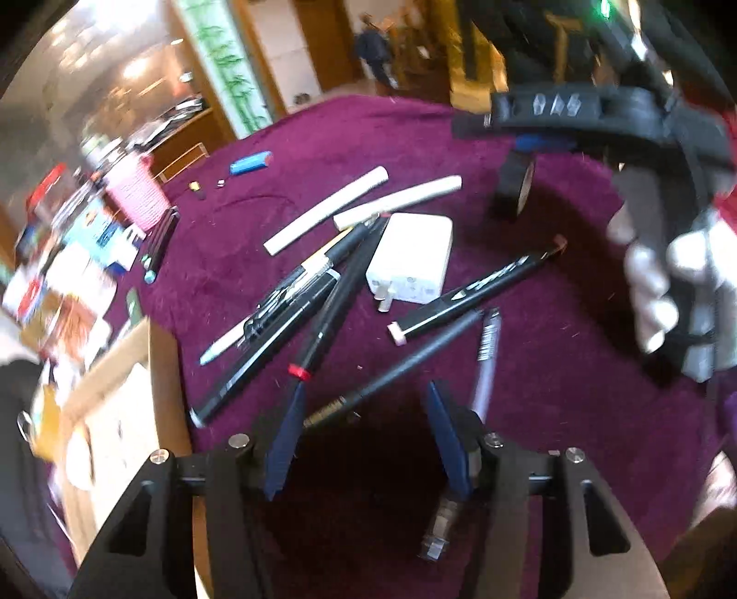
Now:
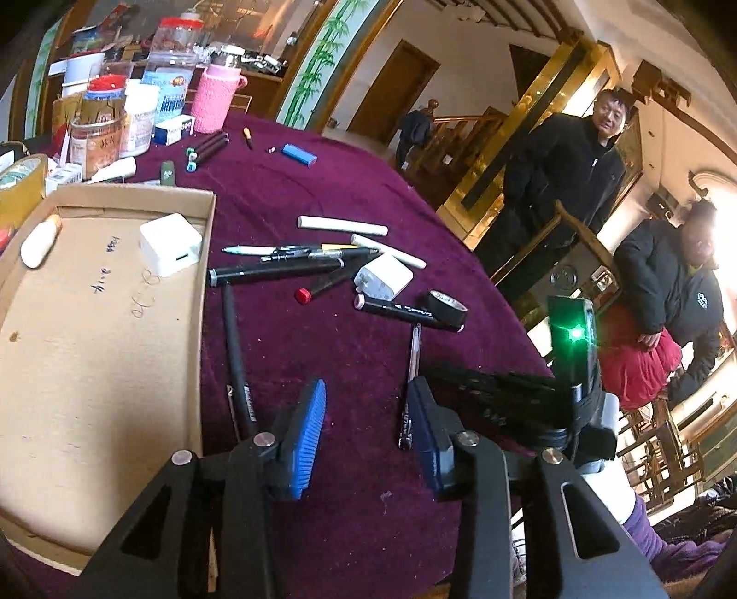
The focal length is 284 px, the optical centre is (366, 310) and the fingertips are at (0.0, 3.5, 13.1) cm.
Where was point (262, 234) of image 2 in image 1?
[234, 304]
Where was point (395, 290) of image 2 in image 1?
[436, 277]
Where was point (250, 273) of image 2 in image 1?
[230, 386]
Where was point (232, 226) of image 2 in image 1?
[202, 320]
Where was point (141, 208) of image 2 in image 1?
[115, 377]
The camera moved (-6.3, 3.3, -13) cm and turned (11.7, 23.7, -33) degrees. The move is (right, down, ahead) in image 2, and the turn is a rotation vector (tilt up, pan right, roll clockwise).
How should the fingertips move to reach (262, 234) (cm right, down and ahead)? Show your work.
In image 1: (234, 304)
Lens distortion: small
With the camera's turn undone = (234, 304) rotated by (-11.7, -23.7, 33) degrees = (74, 232)
Shift in x = 74 - 262 = -188 px
Pixels from centre = 74 - 366 = -292 px
Depth = (focal length * move right - pixels from centre * move ahead) / shift = (284 * (-6.3) - (-292) * (-13)) / (-188) = (-1789.2 - 3796) / (-188) = -5585.2 / (-188) = 29.7 cm
Right of the camera: about -11.8 cm
Down from the camera: about -8.5 cm
From the fingertips = (right, down, depth) - fingertips = (-11.8, -8.5, 29.7) - (0.0, 3.5, 13.1) = (-11.8, -12.0, 16.6) cm
If I closed now, would that point be between the fingertips? no
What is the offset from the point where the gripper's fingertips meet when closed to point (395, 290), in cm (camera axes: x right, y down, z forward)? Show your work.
In image 1: (436, 277)
Lens distortion: small
With the camera's turn undone = (436, 277) rotated by (-11.7, -23.7, 33) degrees = (313, 343)
Shift in x = 313 - 395 = -82 px
Pixels from centre = 313 - 366 = -53 px
Depth = (focal length * move right - pixels from centre * move ahead) / shift = (284 * (-6.3) - (-53) * (-13)) / (-82) = (-1789.2 - 689) / (-82) = -2478.2 / (-82) = 30.2 cm
Right of the camera = (x - centre x) * depth / focal length = (395 - 366) * 30.2 / 284 = 3.1 cm
Down from the camera = (y - centre y) * depth / focal length = (290 - 310) * 30.2 / 284 = -2.1 cm
From the fingertips = (right, down, depth) - fingertips = (3.1, -2.1, 30.2) - (0.0, 3.5, 13.1) = (3.1, -5.6, 17.1) cm
If I closed now, would that point be between the fingertips? no
